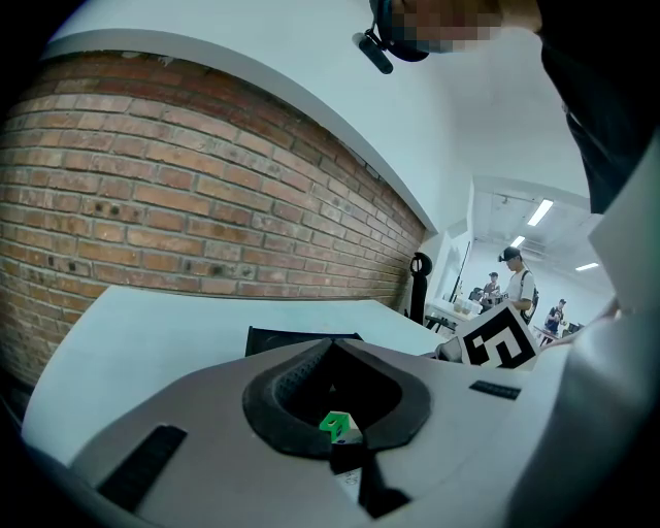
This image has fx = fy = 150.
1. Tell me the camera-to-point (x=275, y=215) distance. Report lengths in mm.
Its depth is about 500 millimeters.
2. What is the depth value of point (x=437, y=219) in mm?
1147 millimeters or so.
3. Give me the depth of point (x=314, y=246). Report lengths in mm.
Close to 634 millimeters.
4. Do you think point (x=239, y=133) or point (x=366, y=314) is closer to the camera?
It's point (x=239, y=133).
